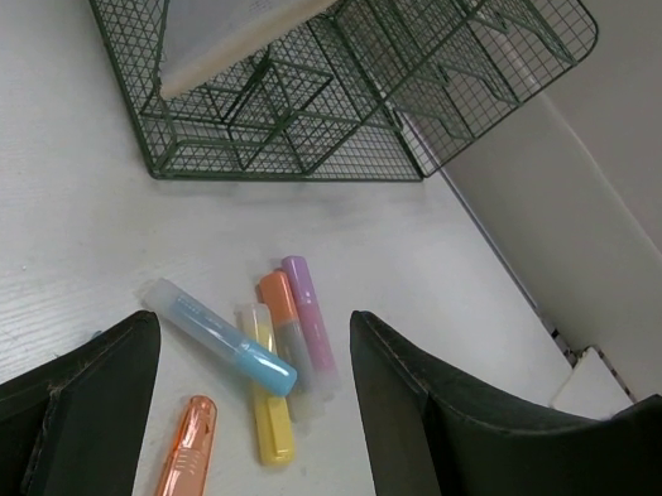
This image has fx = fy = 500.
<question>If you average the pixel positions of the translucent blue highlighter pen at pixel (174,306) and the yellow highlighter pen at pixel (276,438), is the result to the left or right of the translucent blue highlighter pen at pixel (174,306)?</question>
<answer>right</answer>
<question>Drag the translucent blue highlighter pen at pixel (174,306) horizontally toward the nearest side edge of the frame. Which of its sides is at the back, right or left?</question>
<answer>right</answer>
